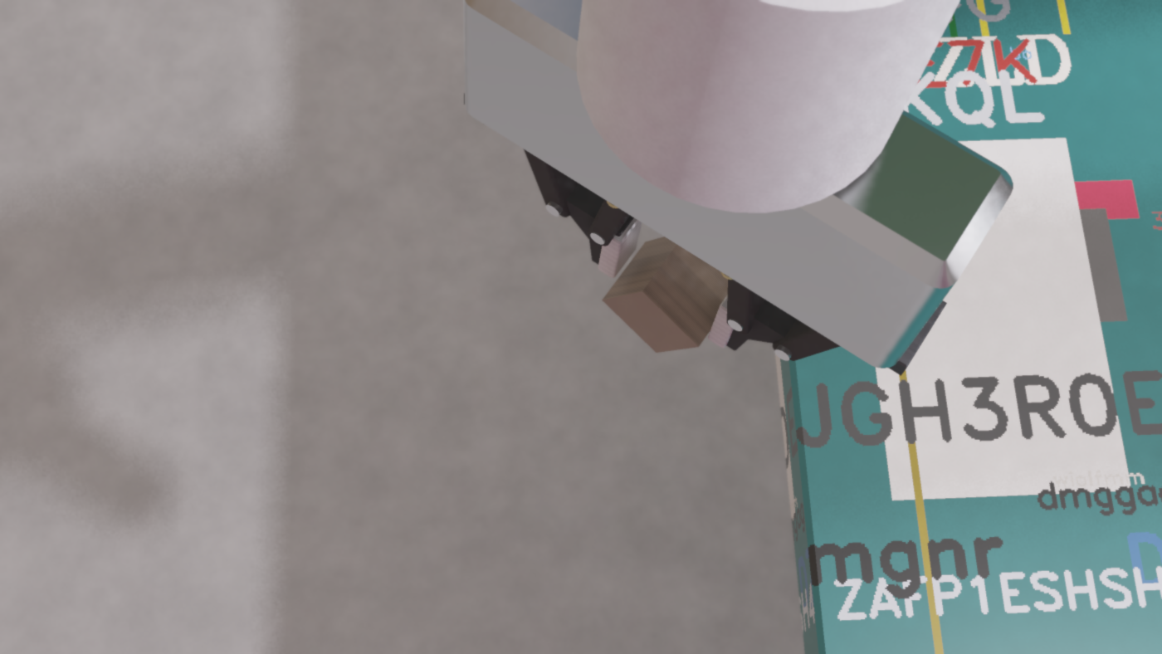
[request] Find the depth of the cube near [668, 295].
[reply] 1.3 feet.
[request] Which sits further from the lens, the spot at [82, 570] or the spot at [813, 74]?
[reply] The spot at [82, 570].
[request] i need the depth for the spot at [398, 632]
[reply] 4.2 feet.
[request] Camera distance of the spot at [73, 573]?
[reply] 4.3 feet.
[request] ok so the spot at [846, 622] and the spot at [475, 546], which one is further away from the camera in this shot
[reply] The spot at [475, 546].
[request] is the camera less than 3 feet away from the spot at [500, 413]
[reply] Nope.
